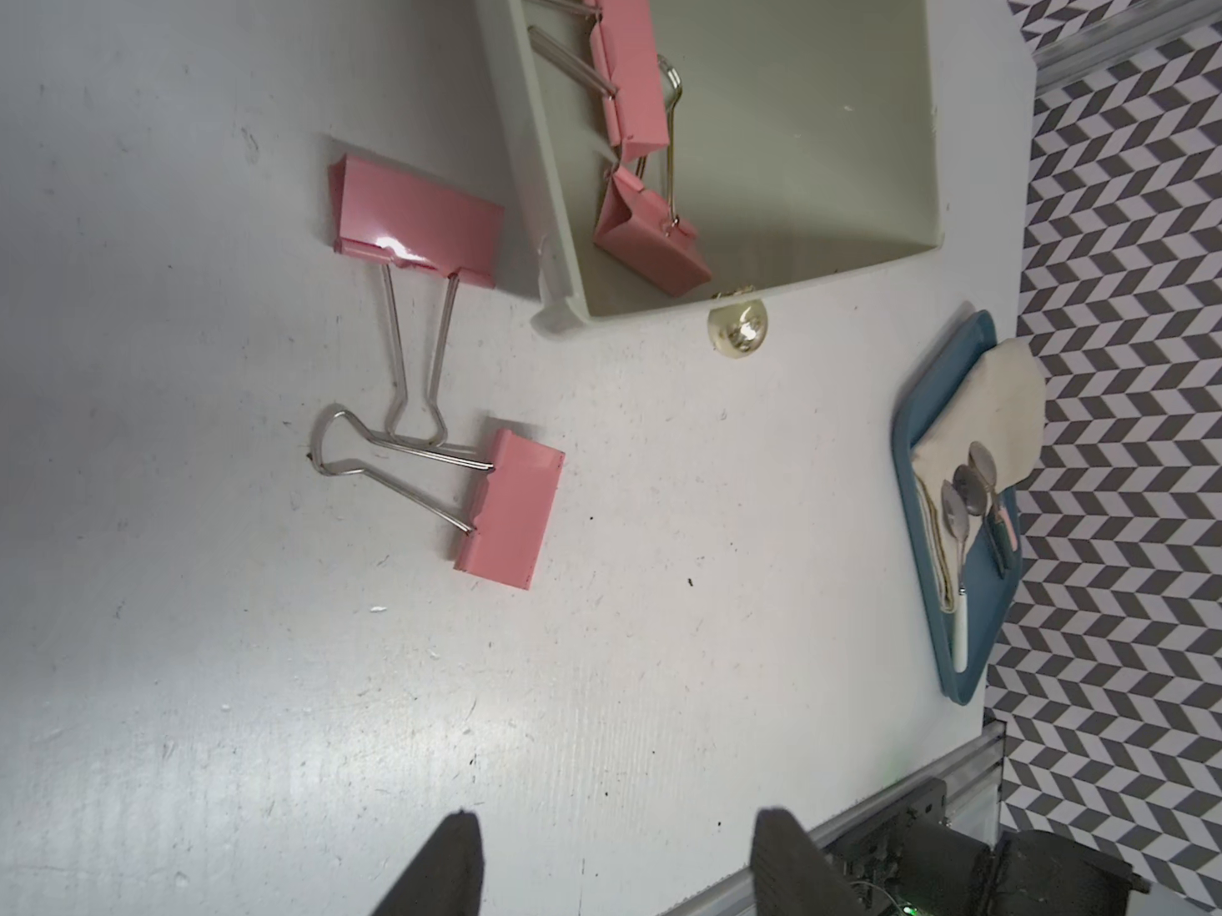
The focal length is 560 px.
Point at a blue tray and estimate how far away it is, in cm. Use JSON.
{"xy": [990, 591], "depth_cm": 57.9}
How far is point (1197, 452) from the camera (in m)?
0.566
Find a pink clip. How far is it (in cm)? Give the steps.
Position in the image: (656, 247)
Endpoints: (604, 200), (702, 283)
Apparent span = √((702 − 604)² + (283 − 200)²) = 128 px
Real span ≈ 5.1 cm
Depth = focal length × real span / apparent span = 560 × 5.1 / 128 = 22.3 cm
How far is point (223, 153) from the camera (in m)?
0.159
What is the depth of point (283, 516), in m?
0.174
